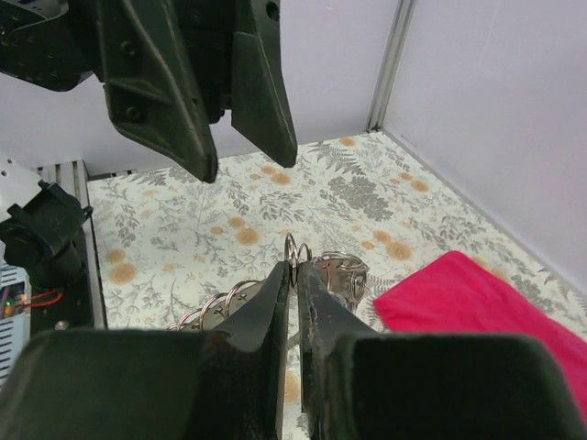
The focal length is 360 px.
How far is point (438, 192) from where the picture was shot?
2.548ft

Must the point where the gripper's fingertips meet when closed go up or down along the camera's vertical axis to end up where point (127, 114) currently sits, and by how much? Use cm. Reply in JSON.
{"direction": "up", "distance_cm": 7.4}

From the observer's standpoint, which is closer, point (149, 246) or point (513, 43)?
point (149, 246)

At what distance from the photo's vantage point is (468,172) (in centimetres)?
77.8

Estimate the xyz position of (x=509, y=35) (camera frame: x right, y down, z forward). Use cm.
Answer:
(37.7, -33.5, 62.8)

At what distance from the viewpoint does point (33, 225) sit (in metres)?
0.402

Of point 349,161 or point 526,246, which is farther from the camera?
point 349,161

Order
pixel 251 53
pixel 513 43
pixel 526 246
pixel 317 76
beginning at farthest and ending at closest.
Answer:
pixel 317 76 → pixel 526 246 → pixel 513 43 → pixel 251 53

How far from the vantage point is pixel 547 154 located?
62.2cm

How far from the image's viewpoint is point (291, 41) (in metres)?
0.761

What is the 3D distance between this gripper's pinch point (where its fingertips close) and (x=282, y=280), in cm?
3.1

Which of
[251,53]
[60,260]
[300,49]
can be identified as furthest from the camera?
[300,49]

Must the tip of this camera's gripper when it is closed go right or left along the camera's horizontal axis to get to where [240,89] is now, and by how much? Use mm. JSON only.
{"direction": "left", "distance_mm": 28}

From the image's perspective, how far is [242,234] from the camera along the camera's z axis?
24.37 inches

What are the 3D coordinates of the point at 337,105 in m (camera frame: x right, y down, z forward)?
(0.106, -0.304, 0.919)

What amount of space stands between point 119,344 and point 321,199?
0.686 meters

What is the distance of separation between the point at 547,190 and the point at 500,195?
9.3 centimetres

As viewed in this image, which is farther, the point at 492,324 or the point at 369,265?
the point at 369,265

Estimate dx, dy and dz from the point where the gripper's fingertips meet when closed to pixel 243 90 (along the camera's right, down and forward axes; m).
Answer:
(-0.027, -0.087, 0.034)

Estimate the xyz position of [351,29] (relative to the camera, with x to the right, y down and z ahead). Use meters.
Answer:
(0.123, -0.434, 0.795)

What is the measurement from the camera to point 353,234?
649 millimetres

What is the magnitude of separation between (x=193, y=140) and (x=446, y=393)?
0.128 m

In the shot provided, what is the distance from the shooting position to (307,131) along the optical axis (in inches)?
36.68

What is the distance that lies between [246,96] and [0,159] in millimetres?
363

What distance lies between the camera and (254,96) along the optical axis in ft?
0.575

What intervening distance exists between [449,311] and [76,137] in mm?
738

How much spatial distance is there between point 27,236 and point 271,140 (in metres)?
0.384
